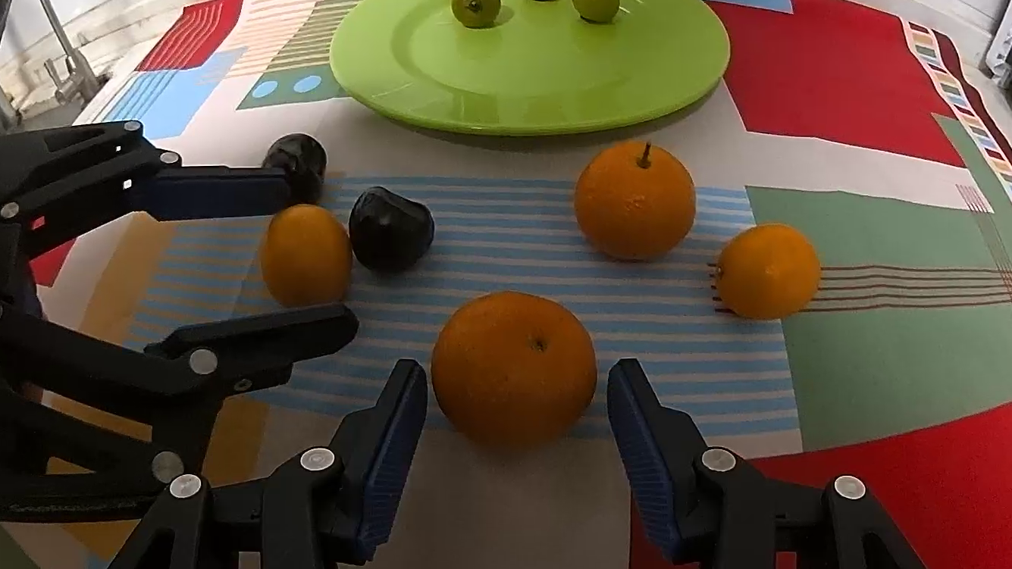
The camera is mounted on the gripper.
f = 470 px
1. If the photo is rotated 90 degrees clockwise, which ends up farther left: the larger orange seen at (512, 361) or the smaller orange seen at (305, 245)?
the larger orange
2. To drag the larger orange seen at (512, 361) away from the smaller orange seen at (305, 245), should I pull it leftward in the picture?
no
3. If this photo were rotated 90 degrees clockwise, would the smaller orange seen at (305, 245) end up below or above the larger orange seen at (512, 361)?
above
